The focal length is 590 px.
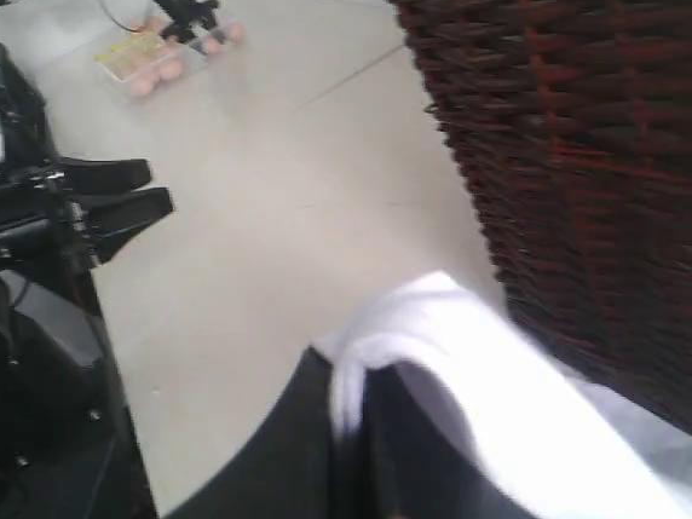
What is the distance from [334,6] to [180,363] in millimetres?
987

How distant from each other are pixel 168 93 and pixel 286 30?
29.2 centimetres

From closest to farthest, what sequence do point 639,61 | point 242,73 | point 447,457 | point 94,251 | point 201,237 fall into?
1. point 447,457
2. point 639,61
3. point 94,251
4. point 201,237
5. point 242,73

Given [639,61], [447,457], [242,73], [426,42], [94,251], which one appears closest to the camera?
[447,457]

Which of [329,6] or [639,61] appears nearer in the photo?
[639,61]

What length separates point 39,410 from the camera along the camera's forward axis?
52.3cm

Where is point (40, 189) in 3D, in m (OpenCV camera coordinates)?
(-0.237, -0.055, 0.462)

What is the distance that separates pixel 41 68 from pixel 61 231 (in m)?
1.796

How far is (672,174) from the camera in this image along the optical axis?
0.250 meters

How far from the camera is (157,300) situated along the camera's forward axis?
0.695 m

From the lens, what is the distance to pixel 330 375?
10.3 cm

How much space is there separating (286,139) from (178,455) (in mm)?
516

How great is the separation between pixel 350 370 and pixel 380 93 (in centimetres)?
84.0

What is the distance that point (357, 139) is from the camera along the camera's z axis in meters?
0.816

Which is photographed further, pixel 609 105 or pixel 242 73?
pixel 242 73

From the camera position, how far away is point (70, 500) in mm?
512

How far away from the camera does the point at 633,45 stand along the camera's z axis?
0.728 feet

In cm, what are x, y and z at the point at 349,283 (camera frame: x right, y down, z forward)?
(0.3, 2.4, 60.0)

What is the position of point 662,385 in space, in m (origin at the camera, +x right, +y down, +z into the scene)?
(0.189, 0.075, 0.366)

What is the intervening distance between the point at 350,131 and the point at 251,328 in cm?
36.3

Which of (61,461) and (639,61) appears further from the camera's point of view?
(61,461)

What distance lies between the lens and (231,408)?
533 millimetres

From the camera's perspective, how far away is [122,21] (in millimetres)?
2018
